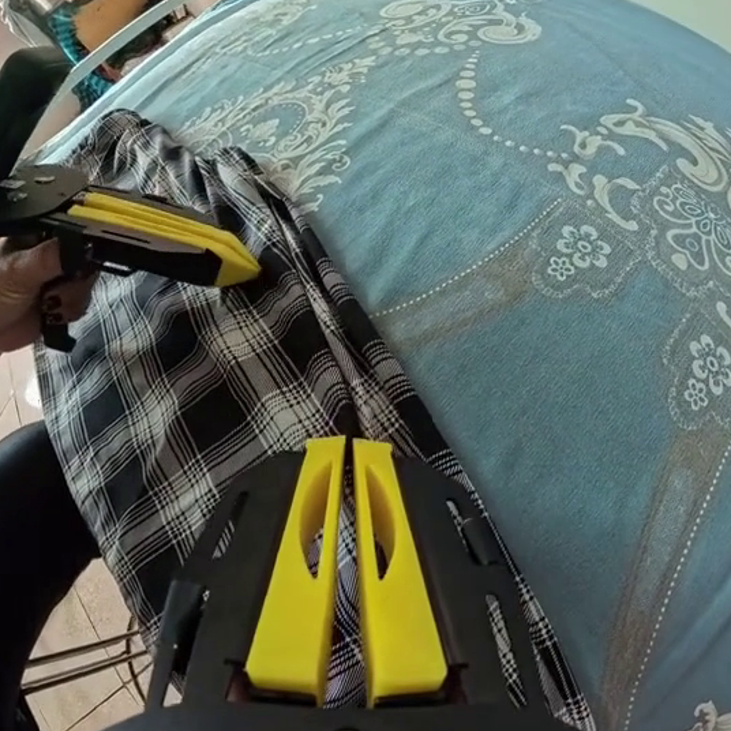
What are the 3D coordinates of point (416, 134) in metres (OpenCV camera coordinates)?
(0.056, -0.249, 0.379)

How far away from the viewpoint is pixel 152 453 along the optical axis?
0.917 ft

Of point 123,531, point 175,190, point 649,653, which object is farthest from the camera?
point 175,190

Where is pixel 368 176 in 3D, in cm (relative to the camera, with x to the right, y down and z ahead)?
(0.5, -19.0, 36.7)

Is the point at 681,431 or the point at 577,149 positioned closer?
the point at 681,431

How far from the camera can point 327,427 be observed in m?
0.254

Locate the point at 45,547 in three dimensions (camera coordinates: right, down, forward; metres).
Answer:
(-0.350, 0.176, 0.289)

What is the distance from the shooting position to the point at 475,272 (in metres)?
0.299

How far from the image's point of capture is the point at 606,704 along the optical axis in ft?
0.511

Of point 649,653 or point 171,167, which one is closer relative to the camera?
point 649,653

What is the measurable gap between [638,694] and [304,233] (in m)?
0.451

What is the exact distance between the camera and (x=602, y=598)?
189mm

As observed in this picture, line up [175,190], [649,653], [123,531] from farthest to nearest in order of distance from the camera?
[175,190] → [123,531] → [649,653]

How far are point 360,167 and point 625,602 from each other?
43.5 cm

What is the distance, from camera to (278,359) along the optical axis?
289 mm

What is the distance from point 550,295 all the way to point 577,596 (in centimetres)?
21.5

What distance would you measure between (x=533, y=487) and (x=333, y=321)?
0.614 ft

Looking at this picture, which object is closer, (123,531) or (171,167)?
(123,531)

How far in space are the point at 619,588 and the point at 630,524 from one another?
0.043 meters

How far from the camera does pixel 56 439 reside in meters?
0.319

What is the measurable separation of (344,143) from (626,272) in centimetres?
30.7

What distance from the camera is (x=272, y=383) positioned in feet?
0.924

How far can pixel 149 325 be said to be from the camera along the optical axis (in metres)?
0.329
